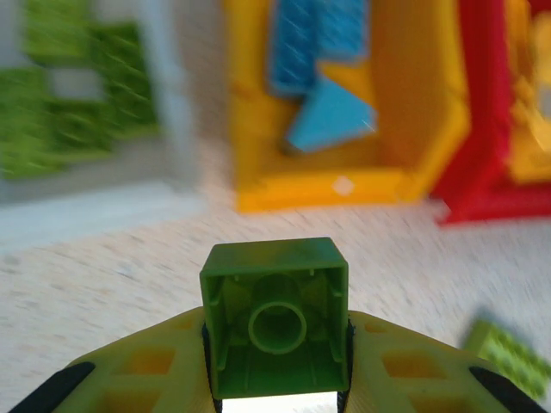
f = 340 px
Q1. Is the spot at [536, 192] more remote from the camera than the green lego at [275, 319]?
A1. Yes

